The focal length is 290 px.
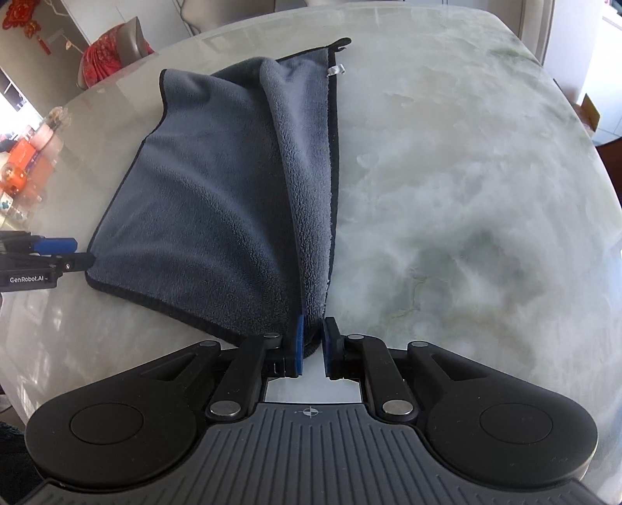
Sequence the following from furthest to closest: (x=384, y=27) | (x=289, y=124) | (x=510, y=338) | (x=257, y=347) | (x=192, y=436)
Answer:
(x=384, y=27), (x=289, y=124), (x=510, y=338), (x=257, y=347), (x=192, y=436)

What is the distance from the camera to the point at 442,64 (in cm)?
27.4

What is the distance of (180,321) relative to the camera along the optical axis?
197 millimetres

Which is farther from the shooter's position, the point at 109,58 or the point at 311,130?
the point at 109,58

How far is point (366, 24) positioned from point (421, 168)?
354 millimetres

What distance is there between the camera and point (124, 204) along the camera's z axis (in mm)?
267

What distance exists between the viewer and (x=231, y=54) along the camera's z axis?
15.91 inches

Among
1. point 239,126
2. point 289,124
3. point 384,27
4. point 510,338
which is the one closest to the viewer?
point 510,338

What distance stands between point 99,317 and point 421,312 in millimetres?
273

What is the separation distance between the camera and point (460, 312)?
0.520 ft

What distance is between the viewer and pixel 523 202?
0.18m

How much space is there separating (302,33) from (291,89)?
9.38 inches

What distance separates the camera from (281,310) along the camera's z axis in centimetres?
16.3

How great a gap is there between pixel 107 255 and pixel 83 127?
19.85 inches

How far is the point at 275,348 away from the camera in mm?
99

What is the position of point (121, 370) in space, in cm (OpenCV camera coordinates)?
(-15.7, 9.4, 19.0)

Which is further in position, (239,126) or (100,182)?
(100,182)

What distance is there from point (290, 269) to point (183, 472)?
14.2cm

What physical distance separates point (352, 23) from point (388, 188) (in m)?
0.38

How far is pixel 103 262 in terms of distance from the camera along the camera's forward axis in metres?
0.23

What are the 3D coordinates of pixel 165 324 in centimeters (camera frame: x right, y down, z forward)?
(-11.3, 5.2, 20.0)

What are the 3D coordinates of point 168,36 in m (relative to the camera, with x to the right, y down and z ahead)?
(-0.789, -1.212, 1.109)
